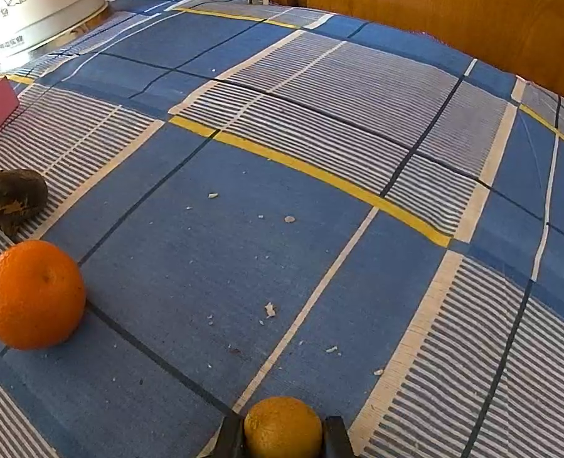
[INFO] pixel [415, 133] depth (from camera): 8.1 inches
[INFO] pixel [30, 345] depth estimate: 4.5 inches
[INFO] distance between pixel [118, 58] and pixel [415, 133]: 9.3 inches
[INFO] pixel [499, 166] camera depth: 7.6 inches
